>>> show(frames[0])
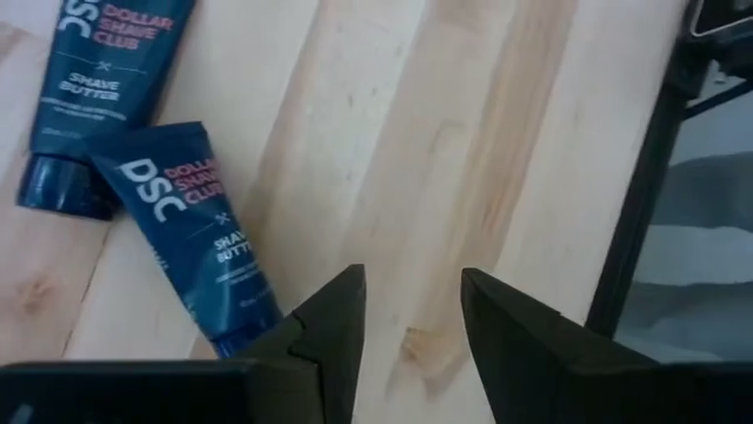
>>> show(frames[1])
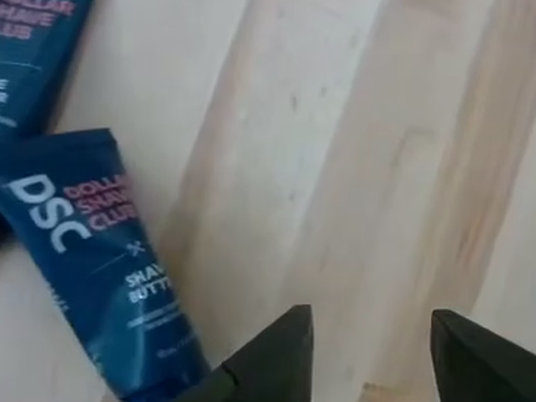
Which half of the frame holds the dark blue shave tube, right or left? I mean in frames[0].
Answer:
left
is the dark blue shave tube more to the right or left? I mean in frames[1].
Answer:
left
